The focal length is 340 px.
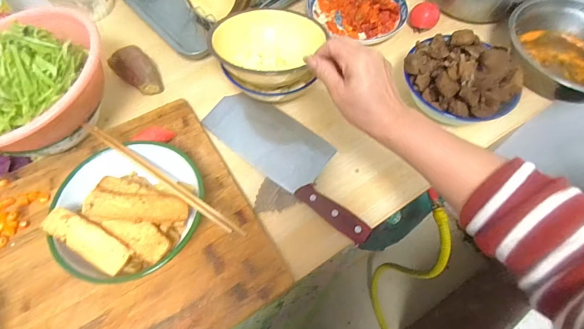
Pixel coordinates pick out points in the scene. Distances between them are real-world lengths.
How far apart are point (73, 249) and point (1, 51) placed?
265mm

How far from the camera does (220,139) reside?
567 millimetres

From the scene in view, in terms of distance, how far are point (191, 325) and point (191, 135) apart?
0.281 meters

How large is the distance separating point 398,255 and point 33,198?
1.068 metres

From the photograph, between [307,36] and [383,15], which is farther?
[383,15]

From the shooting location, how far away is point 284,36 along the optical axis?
1.799 feet

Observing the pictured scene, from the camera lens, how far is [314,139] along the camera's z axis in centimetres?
53.7

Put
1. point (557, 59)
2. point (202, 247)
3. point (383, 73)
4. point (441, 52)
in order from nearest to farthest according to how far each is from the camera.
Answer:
point (383, 73) → point (202, 247) → point (441, 52) → point (557, 59)

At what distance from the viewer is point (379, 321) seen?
118.2cm

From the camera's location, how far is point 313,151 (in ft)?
1.740

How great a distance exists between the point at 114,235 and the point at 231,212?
152mm

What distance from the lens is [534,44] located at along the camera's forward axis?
0.648 meters

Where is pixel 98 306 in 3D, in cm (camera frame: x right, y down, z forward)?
(-24.2, 17.8, 42.1)

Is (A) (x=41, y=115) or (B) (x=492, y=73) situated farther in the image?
(B) (x=492, y=73)

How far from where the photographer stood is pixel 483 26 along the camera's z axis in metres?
0.682

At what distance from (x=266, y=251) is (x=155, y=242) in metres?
0.144

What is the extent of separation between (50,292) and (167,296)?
0.148 meters

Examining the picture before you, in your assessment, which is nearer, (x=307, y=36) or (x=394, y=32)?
(x=307, y=36)

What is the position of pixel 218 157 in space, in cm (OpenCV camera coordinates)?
(-11.5, -1.1, 53.0)

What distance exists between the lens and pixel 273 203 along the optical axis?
515 millimetres

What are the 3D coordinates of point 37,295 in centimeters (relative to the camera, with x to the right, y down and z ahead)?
(-32.2, 16.6, 42.7)

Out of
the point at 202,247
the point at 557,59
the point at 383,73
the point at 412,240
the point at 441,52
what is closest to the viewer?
the point at 383,73

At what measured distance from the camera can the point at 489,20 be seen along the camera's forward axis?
0.669m
